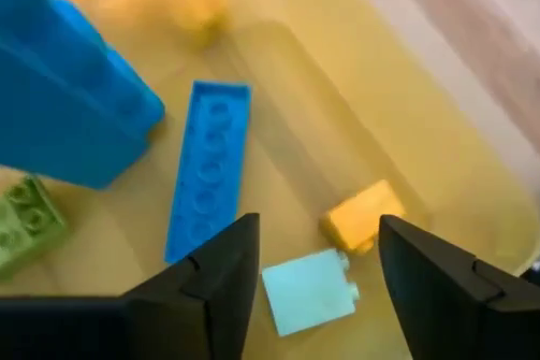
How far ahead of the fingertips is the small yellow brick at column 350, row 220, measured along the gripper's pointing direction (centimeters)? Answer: The small yellow brick at column 350, row 220: 4.7cm.
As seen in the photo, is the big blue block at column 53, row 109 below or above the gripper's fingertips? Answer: In the photo, the big blue block at column 53, row 109 is above the gripper's fingertips.
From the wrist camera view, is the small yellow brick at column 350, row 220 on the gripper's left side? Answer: no
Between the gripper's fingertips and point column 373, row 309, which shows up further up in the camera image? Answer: The gripper's fingertips are further up in the camera image.
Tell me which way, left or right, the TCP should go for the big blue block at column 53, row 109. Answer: Confirmed: left.
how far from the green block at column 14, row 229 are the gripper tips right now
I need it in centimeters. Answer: I'd put it at 15.5cm.
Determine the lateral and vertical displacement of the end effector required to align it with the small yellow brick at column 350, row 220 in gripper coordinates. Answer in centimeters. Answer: It's 1.8cm right and 2.4cm down.
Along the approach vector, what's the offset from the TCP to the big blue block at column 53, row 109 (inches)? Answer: 1.0in in the pointing direction.
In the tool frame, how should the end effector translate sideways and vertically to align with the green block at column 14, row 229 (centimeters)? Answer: Shift 14.3cm left and 3.1cm down.
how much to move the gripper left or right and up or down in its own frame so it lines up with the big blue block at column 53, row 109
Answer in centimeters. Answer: Move the gripper 9.3cm left and 3.2cm up.
